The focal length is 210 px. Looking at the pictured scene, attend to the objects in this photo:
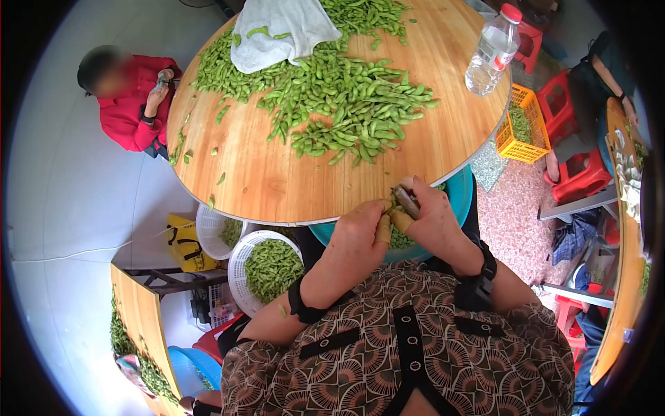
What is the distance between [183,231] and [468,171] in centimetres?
130.8

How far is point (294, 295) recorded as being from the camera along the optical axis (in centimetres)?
26.1

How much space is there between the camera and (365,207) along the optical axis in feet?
0.843

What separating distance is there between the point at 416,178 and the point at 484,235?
0.964 m

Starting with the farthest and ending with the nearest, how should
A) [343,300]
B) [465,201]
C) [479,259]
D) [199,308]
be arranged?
[199,308] → [465,201] → [343,300] → [479,259]

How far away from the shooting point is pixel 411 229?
0.246 meters

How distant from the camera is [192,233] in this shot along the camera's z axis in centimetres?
103.0

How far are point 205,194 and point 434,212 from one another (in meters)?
0.465

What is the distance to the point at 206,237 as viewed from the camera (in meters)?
1.075

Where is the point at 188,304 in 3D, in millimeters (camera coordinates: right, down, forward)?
(-924, 650, 1036)

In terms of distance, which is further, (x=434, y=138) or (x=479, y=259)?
(x=434, y=138)

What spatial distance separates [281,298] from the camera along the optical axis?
274mm

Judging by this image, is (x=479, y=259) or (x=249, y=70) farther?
(x=249, y=70)

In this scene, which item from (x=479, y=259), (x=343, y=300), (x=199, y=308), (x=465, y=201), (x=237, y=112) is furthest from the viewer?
(x=199, y=308)

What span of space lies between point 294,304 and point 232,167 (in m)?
0.323

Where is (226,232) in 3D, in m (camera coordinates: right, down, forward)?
(-0.639, 0.173, 1.186)

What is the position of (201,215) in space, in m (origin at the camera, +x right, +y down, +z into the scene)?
(-0.766, 0.064, 1.092)

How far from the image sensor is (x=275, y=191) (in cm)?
38.6

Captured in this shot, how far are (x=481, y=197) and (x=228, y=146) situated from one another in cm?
115.2

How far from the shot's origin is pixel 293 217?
0.369 m

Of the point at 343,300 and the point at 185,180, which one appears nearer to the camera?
the point at 343,300

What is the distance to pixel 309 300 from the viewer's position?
0.805 ft

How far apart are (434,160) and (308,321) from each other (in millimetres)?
319
